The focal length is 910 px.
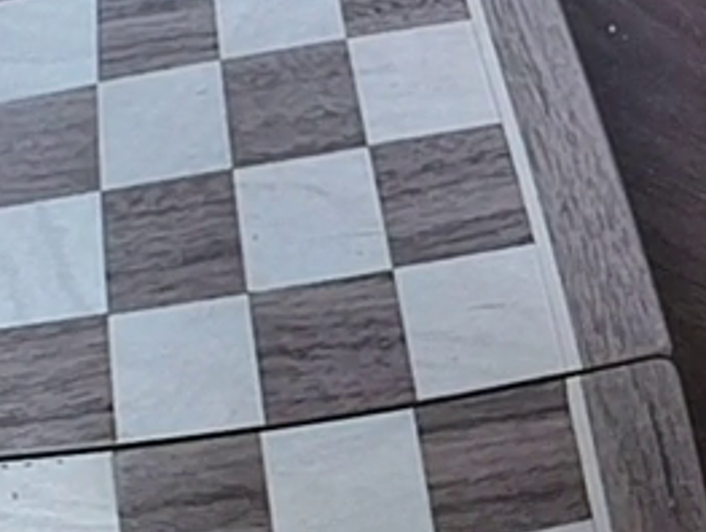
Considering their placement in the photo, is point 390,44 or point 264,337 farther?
point 390,44

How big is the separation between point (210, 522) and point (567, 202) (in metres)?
0.100

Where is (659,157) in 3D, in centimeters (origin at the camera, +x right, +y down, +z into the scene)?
(7.9, -2.7, 22.4)

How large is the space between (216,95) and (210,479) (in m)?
0.088

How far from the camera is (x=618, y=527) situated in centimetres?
16.9

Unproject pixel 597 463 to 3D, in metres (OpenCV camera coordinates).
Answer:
(0.048, 0.039, 0.174)

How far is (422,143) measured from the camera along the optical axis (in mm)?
200

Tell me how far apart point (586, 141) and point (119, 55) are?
113mm

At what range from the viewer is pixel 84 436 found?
180 mm

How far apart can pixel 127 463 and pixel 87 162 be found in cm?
7.0

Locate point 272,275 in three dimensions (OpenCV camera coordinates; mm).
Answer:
(-17, 2, 191)

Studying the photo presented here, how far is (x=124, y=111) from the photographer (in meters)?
0.207

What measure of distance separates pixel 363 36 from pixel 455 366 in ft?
0.268

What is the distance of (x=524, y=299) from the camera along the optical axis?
186mm

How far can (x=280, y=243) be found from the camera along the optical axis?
0.193m

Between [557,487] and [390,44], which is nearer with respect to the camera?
[557,487]

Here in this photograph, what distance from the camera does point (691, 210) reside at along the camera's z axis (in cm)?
21.8

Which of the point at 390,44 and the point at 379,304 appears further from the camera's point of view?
the point at 390,44

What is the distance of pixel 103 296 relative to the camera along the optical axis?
191mm

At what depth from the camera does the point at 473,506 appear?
172mm

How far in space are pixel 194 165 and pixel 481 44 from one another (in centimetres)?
7.3
